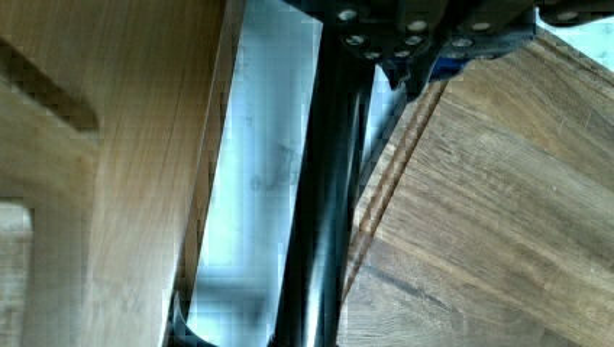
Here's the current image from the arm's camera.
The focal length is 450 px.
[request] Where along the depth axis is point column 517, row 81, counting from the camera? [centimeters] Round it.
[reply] approx. 24 cm
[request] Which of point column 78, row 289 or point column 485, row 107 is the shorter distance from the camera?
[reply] point column 78, row 289
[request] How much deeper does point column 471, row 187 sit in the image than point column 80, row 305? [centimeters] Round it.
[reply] approx. 15 cm
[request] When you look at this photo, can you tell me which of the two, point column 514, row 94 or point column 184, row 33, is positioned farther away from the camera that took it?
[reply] point column 514, row 94
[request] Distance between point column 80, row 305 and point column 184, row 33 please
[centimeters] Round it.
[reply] approx. 6 cm
